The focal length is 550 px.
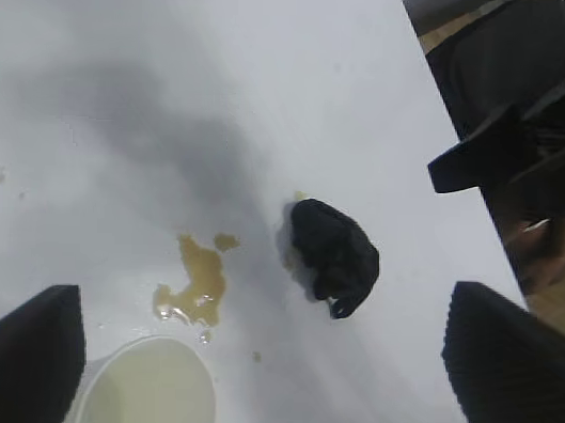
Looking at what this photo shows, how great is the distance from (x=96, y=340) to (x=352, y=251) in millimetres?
214

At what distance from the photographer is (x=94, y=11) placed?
0.367 m

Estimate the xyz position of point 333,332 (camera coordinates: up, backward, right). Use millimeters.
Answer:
(-104, -461, 44)

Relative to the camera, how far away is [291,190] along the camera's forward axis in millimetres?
469

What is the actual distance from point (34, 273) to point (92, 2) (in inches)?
7.77

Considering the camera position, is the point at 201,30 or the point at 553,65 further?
the point at 553,65

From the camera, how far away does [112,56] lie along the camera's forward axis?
36.8cm

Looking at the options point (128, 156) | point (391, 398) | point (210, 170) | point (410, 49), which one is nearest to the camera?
point (128, 156)

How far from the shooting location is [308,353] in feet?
1.417

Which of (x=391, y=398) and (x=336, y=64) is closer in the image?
(x=391, y=398)

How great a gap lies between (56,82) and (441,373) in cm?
46.7

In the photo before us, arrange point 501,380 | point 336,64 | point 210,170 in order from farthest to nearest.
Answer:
point 336,64
point 210,170
point 501,380

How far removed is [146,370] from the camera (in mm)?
286

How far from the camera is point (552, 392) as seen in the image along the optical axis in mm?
82

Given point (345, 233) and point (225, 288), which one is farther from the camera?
point (345, 233)

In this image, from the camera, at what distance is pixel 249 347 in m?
0.390

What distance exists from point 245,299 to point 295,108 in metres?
0.200

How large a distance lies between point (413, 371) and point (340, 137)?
24.5 cm

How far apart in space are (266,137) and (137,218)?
15.7 centimetres

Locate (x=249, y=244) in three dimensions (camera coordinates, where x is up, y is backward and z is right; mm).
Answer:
(-25, -416, -26)

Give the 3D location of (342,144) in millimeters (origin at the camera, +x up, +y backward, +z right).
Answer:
(69, -543, 61)

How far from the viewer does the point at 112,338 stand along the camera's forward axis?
0.317 m

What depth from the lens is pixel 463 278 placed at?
65.7 centimetres
